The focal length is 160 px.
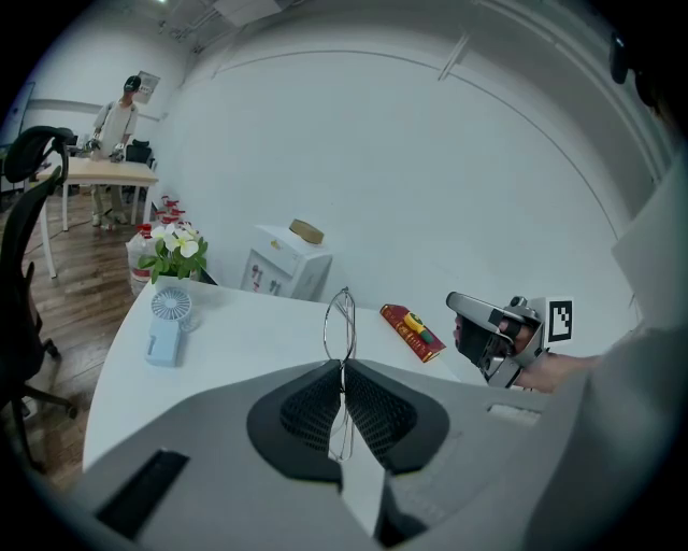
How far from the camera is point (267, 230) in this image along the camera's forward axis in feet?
2.053

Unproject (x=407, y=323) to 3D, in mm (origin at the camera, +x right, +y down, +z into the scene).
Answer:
(251, 183, 598)

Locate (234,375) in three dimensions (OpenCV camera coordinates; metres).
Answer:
(-0.173, 0.156, 0.206)

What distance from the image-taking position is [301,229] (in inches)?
27.55

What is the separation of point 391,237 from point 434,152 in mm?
510

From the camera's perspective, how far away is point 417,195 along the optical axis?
27.80 inches

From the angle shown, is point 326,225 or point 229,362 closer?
point 229,362

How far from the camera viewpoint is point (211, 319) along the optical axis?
26.0cm

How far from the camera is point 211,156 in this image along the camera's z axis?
1052 mm

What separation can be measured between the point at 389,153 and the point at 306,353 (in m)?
0.944

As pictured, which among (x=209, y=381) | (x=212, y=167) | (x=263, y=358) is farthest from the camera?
(x=212, y=167)

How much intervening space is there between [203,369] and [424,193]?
0.967 m

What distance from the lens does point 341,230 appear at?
83.9 centimetres

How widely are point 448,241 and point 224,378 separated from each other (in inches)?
36.04

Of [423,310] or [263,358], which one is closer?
[263,358]

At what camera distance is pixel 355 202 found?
2.613 ft

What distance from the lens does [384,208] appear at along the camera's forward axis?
2.497 feet
